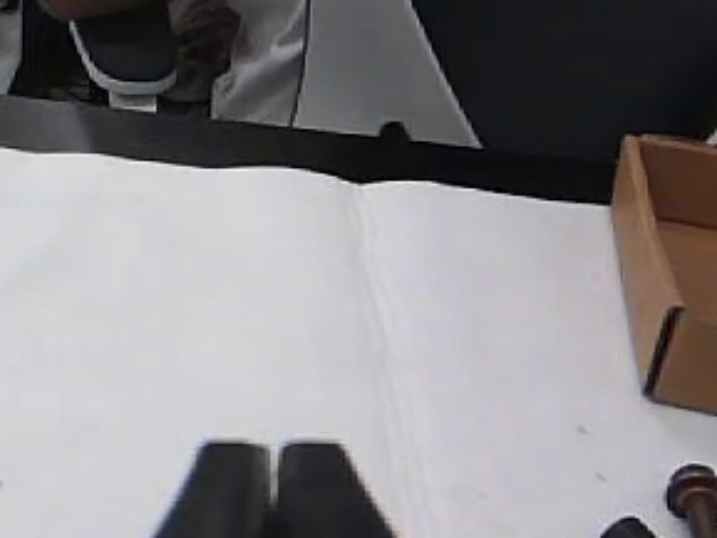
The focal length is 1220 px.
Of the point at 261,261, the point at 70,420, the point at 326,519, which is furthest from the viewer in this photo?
the point at 261,261

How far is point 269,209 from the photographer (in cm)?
54.5

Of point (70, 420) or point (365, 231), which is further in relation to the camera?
point (365, 231)

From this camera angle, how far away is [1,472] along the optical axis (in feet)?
1.243

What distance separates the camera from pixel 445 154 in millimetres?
626

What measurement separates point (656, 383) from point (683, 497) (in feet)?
0.204

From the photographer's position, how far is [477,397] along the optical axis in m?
0.454

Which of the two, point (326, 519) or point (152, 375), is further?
point (152, 375)

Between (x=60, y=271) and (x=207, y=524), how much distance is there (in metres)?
0.395

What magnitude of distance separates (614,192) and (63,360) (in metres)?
0.282

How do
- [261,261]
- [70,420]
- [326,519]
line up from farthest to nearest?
[261,261]
[70,420]
[326,519]

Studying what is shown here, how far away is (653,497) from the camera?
42.4 centimetres

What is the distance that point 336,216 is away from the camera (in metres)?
0.549

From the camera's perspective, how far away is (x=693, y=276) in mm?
553

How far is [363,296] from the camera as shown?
0.499 m

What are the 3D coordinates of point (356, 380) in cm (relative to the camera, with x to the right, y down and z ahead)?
(-0.1, 4.1, 45.0)

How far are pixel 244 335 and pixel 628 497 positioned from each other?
147 mm

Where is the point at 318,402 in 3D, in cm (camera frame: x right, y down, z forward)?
(-1.4, 4.7, 43.5)

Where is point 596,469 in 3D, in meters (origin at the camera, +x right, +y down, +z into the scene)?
(0.080, 0.068, 0.431)

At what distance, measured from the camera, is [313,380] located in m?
0.446

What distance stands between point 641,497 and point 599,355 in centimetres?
8.0

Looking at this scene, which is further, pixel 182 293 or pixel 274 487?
pixel 182 293

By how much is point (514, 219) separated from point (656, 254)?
10.2 cm
